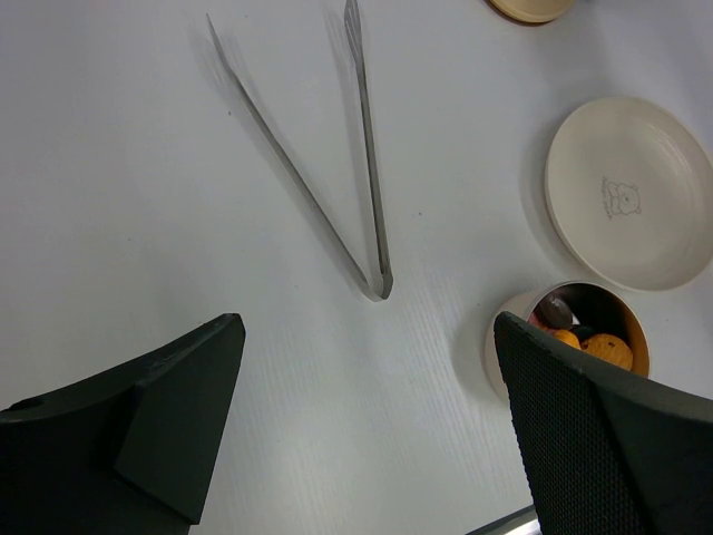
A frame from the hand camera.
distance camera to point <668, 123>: 444 mm.
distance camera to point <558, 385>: 98 mm.
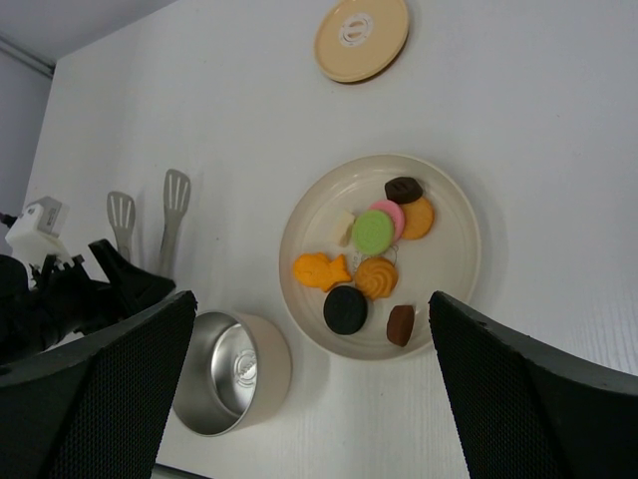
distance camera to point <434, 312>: 144 mm.
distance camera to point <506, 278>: 328 mm.
